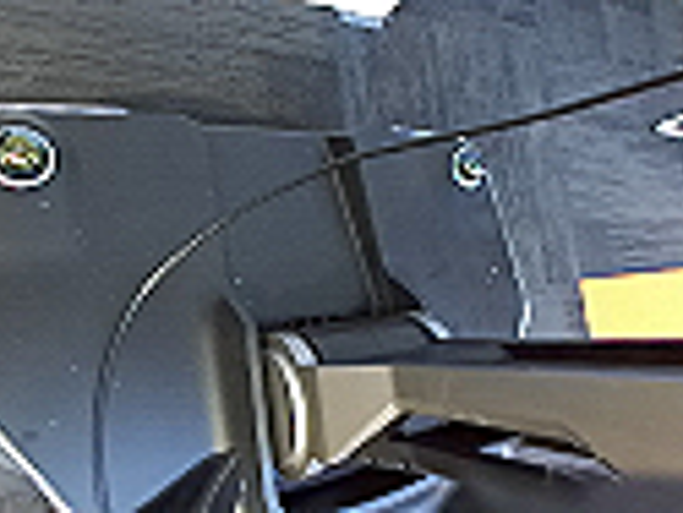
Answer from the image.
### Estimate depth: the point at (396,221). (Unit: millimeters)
That's 621mm.

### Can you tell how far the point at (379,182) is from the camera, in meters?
I'd estimate 0.628m.

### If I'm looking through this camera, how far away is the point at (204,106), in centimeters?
I'd say 81.1cm.

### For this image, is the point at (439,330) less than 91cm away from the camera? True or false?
True.

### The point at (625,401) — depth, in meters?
About 0.210m from the camera.

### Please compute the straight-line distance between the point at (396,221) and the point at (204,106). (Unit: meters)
0.409m

